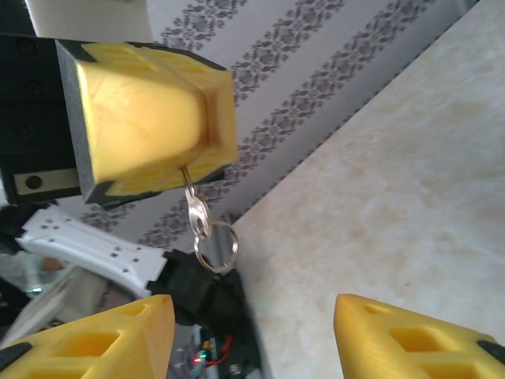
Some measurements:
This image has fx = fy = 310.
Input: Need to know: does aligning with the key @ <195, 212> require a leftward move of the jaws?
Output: Yes.
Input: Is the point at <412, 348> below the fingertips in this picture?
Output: Yes.
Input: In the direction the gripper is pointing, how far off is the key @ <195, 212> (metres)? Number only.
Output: 0.015
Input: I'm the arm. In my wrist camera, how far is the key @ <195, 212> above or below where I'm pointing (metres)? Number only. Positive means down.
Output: -0.025
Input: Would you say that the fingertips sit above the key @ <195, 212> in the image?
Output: No.
